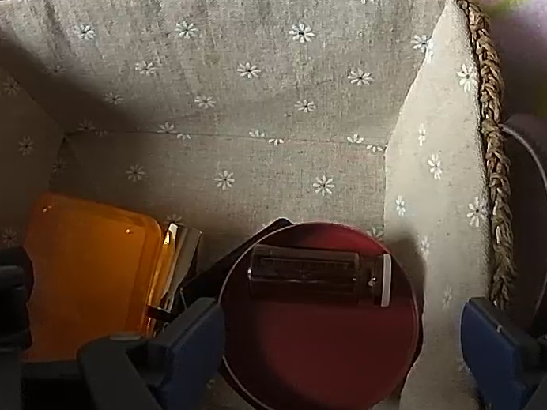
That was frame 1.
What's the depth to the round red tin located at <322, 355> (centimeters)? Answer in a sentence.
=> The depth at the round red tin located at <322, 355> is 20.6 cm.
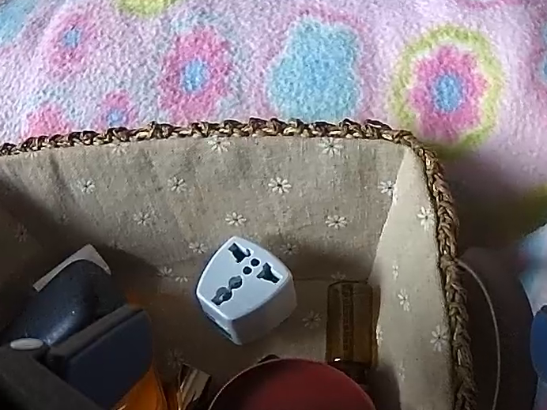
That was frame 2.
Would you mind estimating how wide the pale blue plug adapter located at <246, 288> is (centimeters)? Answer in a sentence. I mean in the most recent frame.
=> The pale blue plug adapter located at <246, 288> has a width of 4.2 cm.
